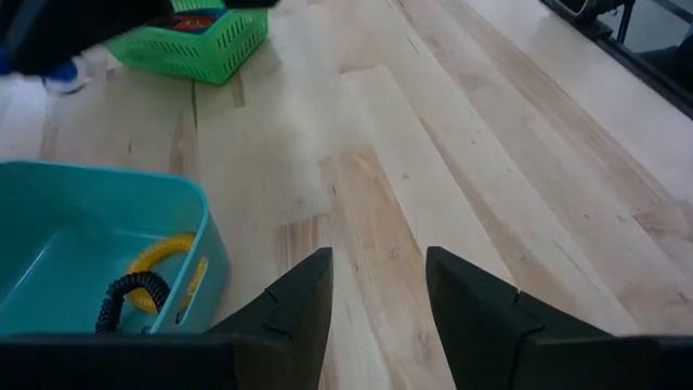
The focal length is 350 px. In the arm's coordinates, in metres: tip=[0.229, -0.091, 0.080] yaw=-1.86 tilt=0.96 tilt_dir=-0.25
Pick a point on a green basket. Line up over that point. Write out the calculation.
Green basket: at (203, 57)
Going straight down, the gripper lands at: (380, 336)
Offset right in the image ≈ -0.135 m
Offset up in the image ≈ 0.215 m
Image right, in the arm's axes = (cos(yaw), sin(yaw)) = (cos(-1.86), sin(-1.86)) = (-0.285, -0.958)
Image up, in the arm's axes = (-sin(yaw), cos(yaw)) = (0.958, -0.285)
Move = offset right · image right + offset up · image up = -0.135 · (-0.285, -0.958) + 0.215 · (0.958, -0.285) = (0.244, 0.068) m
New position = tip + move = (0.229, -0.091) + (0.244, 0.068) = (0.473, -0.023) m
Length of the move = √(0.244² + 0.068²) = 0.253 m
Already lined up (within 0.02 m)? 0.253 ≥ 0.02, so no
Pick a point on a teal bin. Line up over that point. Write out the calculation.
Teal bin: at (88, 215)
Going straight down, the gripper lands at: (380, 336)
Offset right in the image ≈ -0.185 m
Offset up in the image ≈ 0.074 m
Image right, in the arm's axes = (cos(yaw), sin(yaw)) = (cos(-1.86), sin(-1.86)) = (-0.285, -0.958)
Image up, in the arm's axes = (-sin(yaw), cos(yaw)) = (0.958, -0.285)
Move = offset right · image right + offset up · image up = -0.185 · (-0.285, -0.958) + 0.074 · (0.958, -0.285) = (0.124, 0.156) m
New position = tip + move = (0.229, -0.091) + (0.124, 0.156) = (0.353, 0.065) m
Length of the move = √(0.124² + 0.156²) = 0.199 m
Already lined up (within 0.02 m)? 0.199 ≥ 0.02, so no
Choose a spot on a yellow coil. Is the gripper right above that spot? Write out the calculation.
Yellow coil: at (174, 244)
Going straight down, the gripper lands at: (380, 336)
Offset right in the image ≈ -0.125 m
Offset up in the image ≈ 0.055 m
Image right, in the arm's axes = (cos(yaw), sin(yaw)) = (cos(-1.86), sin(-1.86)) = (-0.285, -0.958)
Image up, in the arm's axes = (-sin(yaw), cos(yaw)) = (0.958, -0.285)
Move = offset right · image right + offset up · image up = -0.125 · (-0.285, -0.958) + 0.055 · (0.958, -0.285) = (0.088, 0.104) m
New position = tip + move = (0.229, -0.091) + (0.088, 0.104) = (0.317, 0.013) m
Length of the move = √(0.088² + 0.104²) = 0.136 m
Lined up (within 0.02 m)? 0.136 ≥ 0.02, so no
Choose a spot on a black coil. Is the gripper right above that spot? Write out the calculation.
Black coil: at (145, 280)
Going straight down, the gripper lands at: (380, 336)
Offset right in the image ≈ -0.125 m
Offset up in the image ≈ 0.025 m
Image right, in the arm's axes = (cos(yaw), sin(yaw)) = (cos(-1.86), sin(-1.86)) = (-0.285, -0.958)
Image up, in the arm's axes = (-sin(yaw), cos(yaw)) = (0.958, -0.285)
Move = offset right · image right + offset up · image up = -0.125 · (-0.285, -0.958) + 0.025 · (0.958, -0.285) = (0.060, 0.113) m
New position = tip + move = (0.229, -0.091) + (0.060, 0.113) = (0.289, 0.022) m
Length of the move = √(0.060² + 0.113²) = 0.128 m
Lined up (within 0.02 m)? 0.128 ≥ 0.02, so no
